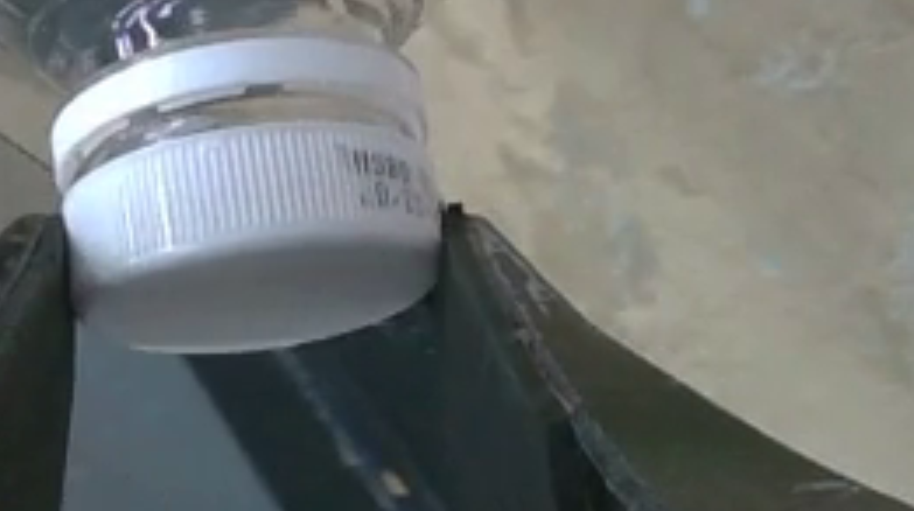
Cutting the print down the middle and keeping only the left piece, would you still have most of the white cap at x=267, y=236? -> Yes
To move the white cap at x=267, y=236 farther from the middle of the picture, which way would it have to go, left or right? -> Left
